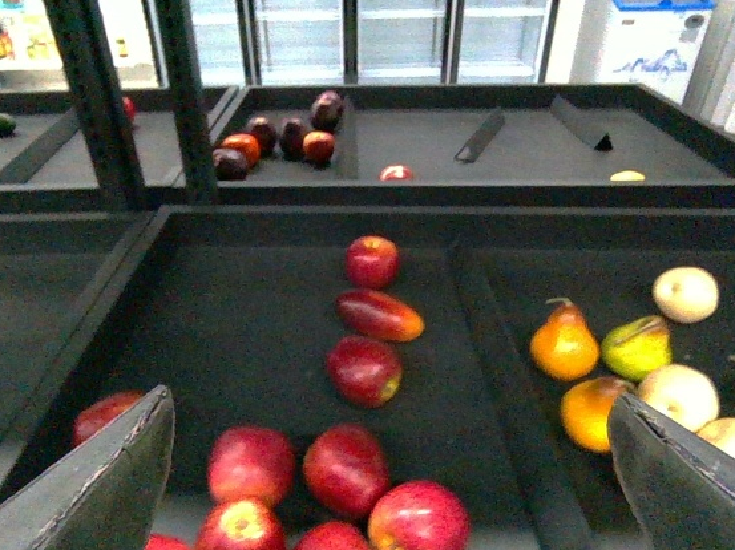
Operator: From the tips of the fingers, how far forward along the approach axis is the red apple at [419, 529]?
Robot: 0.203 m
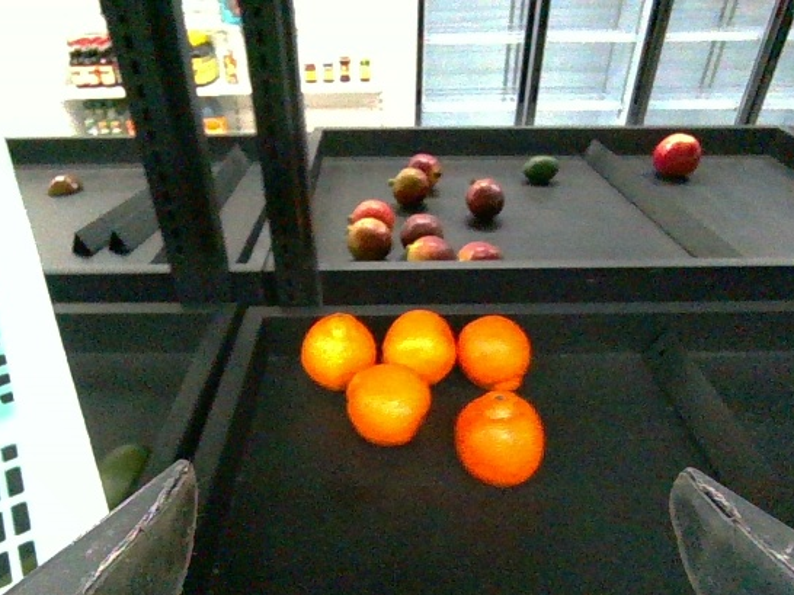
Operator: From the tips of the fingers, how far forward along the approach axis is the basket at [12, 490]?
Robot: 0.201 m
